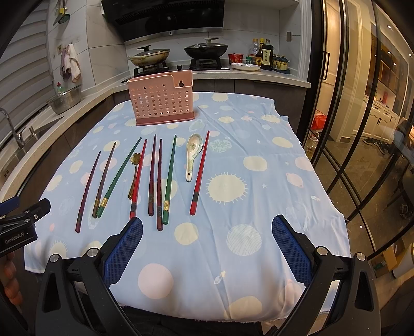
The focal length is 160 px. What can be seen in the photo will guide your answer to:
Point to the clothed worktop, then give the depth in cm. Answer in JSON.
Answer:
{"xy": [271, 180], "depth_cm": 27.7}

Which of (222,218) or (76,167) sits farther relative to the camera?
(76,167)

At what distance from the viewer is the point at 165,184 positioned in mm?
278

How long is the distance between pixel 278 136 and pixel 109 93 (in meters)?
1.012

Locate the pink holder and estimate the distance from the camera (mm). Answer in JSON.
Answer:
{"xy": [163, 98], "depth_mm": 400}

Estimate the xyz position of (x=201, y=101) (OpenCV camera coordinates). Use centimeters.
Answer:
(-2.5, -27.4, 56.7)

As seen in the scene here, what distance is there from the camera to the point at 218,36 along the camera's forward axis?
3.365 ft

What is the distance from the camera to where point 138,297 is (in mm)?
141

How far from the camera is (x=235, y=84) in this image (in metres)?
0.857

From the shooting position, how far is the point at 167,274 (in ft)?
0.548

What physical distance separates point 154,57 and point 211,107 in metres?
0.804

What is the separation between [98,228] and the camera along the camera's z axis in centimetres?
20.8

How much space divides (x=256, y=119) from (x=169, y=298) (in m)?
0.486

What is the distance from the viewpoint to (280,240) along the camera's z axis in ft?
0.319

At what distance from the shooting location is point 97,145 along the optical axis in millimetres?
389

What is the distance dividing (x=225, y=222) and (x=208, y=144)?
0.641 ft

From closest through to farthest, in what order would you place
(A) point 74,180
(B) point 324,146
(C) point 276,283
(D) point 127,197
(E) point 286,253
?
(E) point 286,253, (C) point 276,283, (D) point 127,197, (A) point 74,180, (B) point 324,146

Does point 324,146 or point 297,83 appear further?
point 324,146

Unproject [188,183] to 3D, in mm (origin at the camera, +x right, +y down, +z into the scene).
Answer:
(-34, 17, 278)
